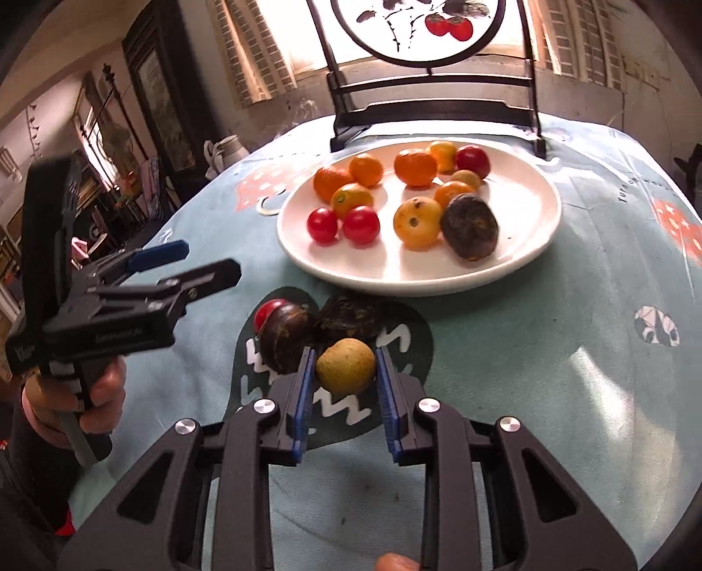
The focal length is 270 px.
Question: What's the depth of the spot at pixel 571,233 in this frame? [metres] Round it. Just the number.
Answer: 0.17

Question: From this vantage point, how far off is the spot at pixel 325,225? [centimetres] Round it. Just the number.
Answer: 22

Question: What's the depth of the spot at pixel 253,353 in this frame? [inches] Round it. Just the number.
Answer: 7

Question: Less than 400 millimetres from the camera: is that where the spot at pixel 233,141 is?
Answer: no

